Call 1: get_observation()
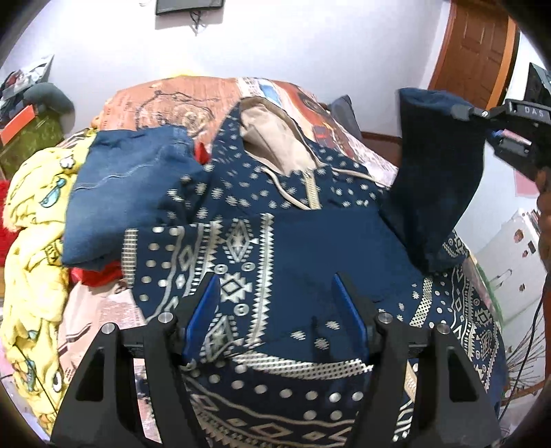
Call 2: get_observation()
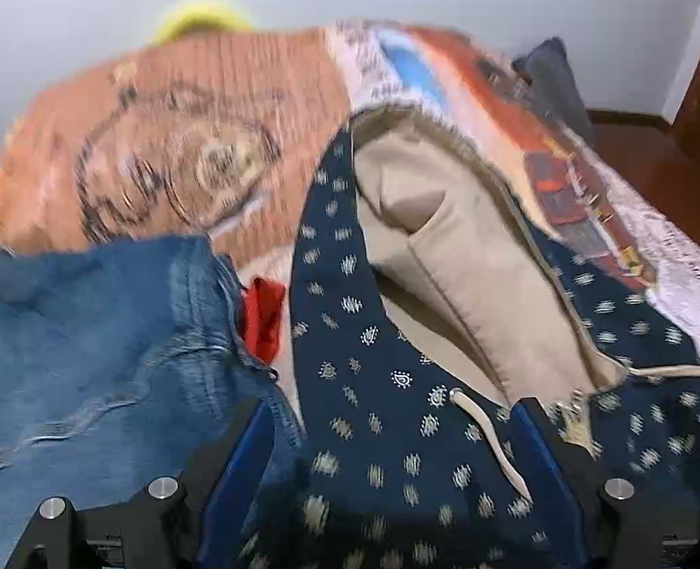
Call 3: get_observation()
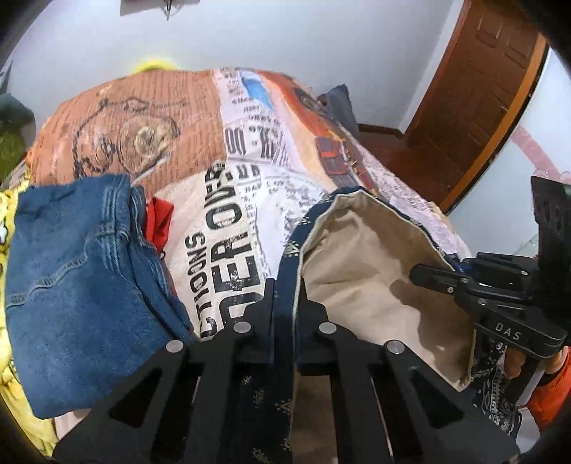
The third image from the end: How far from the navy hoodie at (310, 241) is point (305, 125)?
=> Roughly 42.1cm.
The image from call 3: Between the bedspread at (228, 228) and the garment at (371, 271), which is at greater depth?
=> I'd go with the bedspread.
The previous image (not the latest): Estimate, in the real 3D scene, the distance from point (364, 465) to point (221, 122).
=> Best guess: 39.1cm.
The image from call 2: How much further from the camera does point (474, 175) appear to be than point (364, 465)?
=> Depth difference is 15.7cm.
